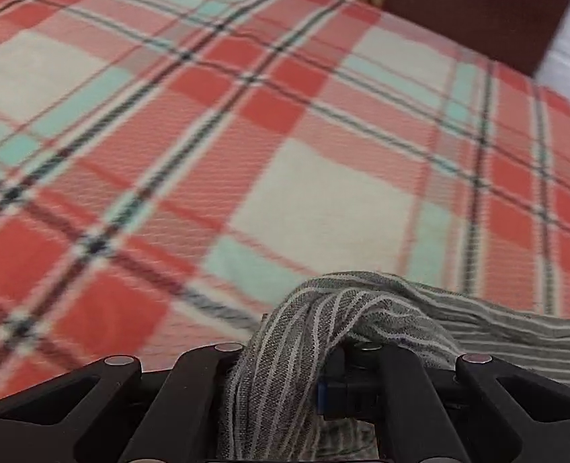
the plaid blanket at pixel (x=153, y=99)/the point at (x=417, y=416) farther from lens = The plaid blanket at pixel (x=153, y=99)
the point at (x=242, y=71) distance to camera = 314mm
the point at (x=241, y=230) farther than the point at (x=535, y=414) by = 143mm
depth order the point at (x=433, y=102) vs the point at (x=177, y=301) - farther = The point at (x=433, y=102)
